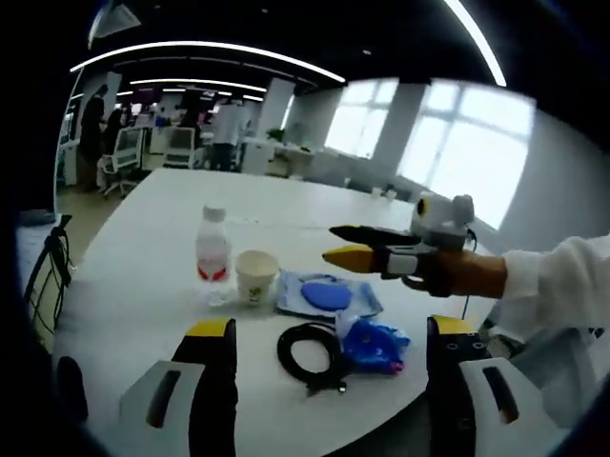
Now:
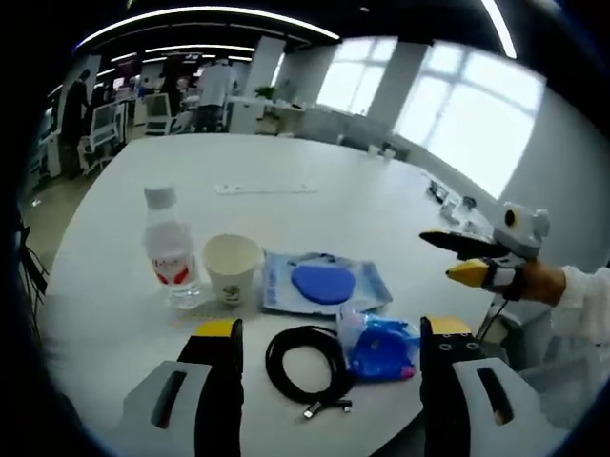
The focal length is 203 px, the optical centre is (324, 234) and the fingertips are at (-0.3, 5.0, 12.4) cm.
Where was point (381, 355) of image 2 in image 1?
[373, 350]
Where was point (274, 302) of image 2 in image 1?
[286, 305]
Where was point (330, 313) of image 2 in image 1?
[330, 316]
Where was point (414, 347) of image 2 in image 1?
[403, 347]
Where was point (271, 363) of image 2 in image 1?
[281, 349]
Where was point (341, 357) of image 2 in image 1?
[339, 350]
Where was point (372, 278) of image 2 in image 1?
[367, 294]
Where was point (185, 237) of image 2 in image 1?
[227, 245]
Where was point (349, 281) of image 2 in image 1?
[347, 295]
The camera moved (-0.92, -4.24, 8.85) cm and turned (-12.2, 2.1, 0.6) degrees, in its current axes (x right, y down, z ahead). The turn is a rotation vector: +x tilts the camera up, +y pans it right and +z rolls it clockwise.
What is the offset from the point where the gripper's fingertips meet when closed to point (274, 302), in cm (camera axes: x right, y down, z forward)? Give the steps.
Match in image 1: (286, 305)
Lens distortion: small
Without the rotation = (286, 305) rotated by (12.2, -2.1, -0.6) degrees = (281, 260)
Shift in y = 260 - 302 = -42 px
Pixels from centre = 260 - 234 = 26 px
Depth = (focal length × move down - pixels from centre × move ahead) / shift = (203 × (-4.24) - 26 × 8.85) / (-42) = (-860.72 - 230.1) / (-42) = -1090.82 / (-42) = 26.0 cm
Right of the camera ≈ -6.9 cm
Down from the camera ≈ 9.3 cm
Offset = (right, down, depth) - fingertips = (-6.9, 9.3, 26.0) - (-0.3, 5.0, 12.4) = (-6.6, 4.3, 13.6) cm
Is that point where the fingertips would close? no
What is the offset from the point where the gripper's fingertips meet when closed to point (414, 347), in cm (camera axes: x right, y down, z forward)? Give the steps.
Match in image 1: (403, 347)
Lens distortion: large, but it mostly cancels out here
Without the rotation = (403, 347) rotated by (12.2, -2.1, -0.6) degrees = (389, 294)
Shift in y = 294 - 347 = -53 px
Pixels from centre = 294 - 234 = 60 px
Depth = (focal length × move down - pixels from centre × move ahead) / shift = (203 × (-4.24) - 60 × 8.85) / (-53) = (-860.72 - 531) / (-53) = -1391.72 / (-53) = 26.3 cm
Right of the camera ≈ 14.2 cm
Down from the camera ≈ 18.0 cm
Offset = (right, down, depth) - fingertips = (14.2, 18.0, 26.3) - (-0.3, 5.0, 12.4) = (14.5, 13.0, 13.9) cm
Is that point where the fingertips would close? no
